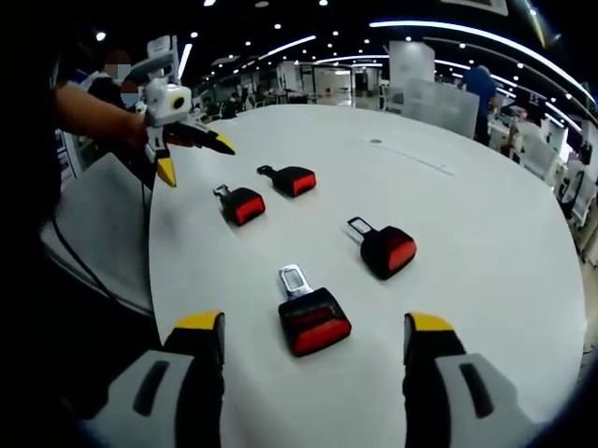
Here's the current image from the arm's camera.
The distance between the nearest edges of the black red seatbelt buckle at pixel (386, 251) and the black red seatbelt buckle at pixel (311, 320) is 5.9 cm.
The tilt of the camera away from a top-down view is 50 deg.
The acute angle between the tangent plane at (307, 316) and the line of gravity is 88 deg.
